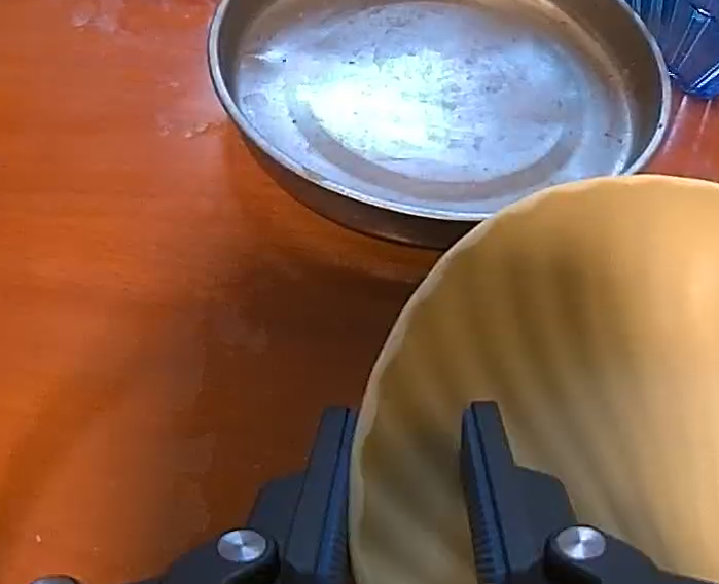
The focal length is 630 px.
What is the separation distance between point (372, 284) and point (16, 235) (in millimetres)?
101

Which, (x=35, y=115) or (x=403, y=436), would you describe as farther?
(x=35, y=115)

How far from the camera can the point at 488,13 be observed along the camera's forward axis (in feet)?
0.678

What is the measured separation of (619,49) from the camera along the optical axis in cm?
18.8

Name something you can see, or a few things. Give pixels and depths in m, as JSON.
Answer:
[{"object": "round metal pan", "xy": [436, 74], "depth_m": 0.192}, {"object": "round wooden table", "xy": [29, 183], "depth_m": 0.168}, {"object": "cream shell-ribbed bowl", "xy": [667, 398], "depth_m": 0.139}]

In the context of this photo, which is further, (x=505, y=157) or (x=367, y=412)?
(x=505, y=157)

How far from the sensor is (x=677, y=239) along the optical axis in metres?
0.142

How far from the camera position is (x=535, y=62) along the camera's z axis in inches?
7.72

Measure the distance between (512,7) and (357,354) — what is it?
144mm

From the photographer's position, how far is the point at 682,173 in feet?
0.594

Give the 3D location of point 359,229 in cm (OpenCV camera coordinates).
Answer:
(0.0, -1.6, 16.0)

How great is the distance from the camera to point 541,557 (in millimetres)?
77

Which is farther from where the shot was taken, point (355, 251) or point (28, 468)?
point (355, 251)

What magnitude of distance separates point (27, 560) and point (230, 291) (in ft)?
0.270

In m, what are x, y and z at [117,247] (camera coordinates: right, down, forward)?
(-0.064, -0.011, 0.158)

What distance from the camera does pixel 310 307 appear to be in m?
0.152

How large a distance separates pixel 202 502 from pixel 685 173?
0.558 ft

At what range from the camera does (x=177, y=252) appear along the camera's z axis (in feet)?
0.520
